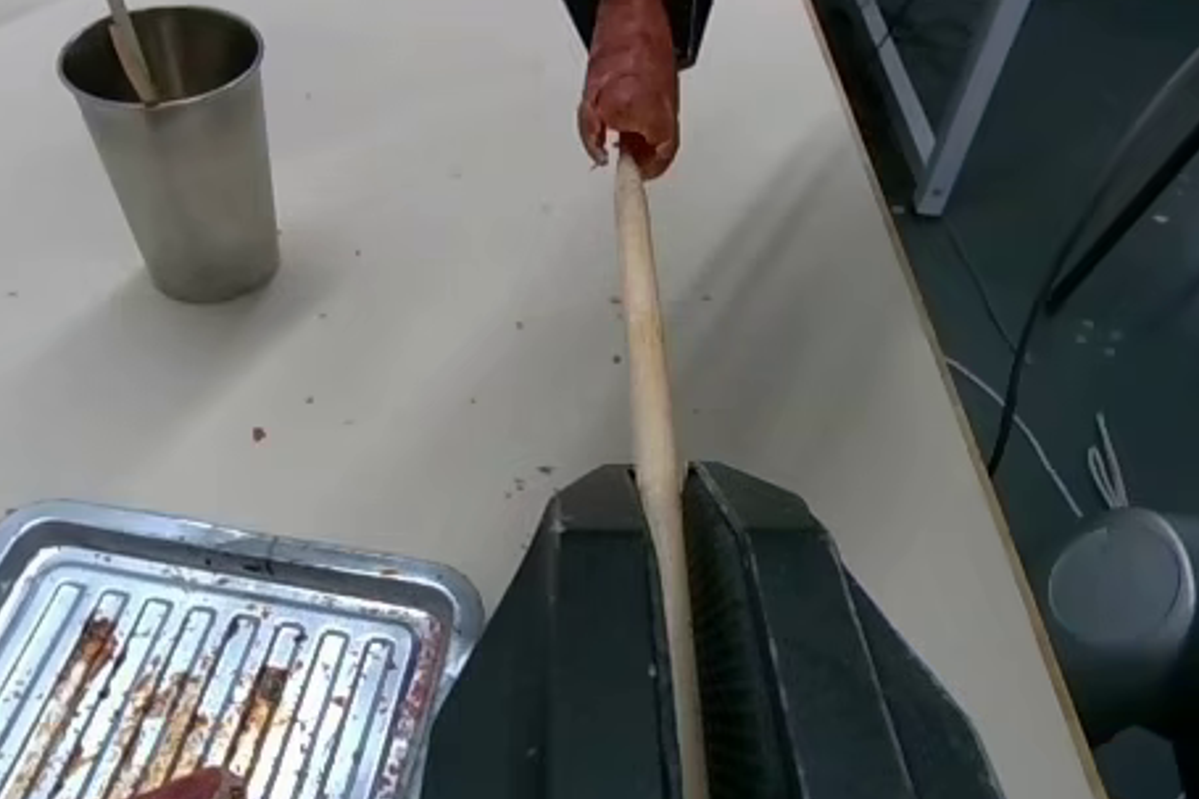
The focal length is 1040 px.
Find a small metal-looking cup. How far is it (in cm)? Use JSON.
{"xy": [185, 162], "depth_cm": 33.5}
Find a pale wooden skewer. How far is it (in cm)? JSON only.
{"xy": [660, 473], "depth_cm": 9.6}
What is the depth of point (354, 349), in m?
0.370
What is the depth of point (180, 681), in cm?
27.1
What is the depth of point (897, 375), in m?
0.371
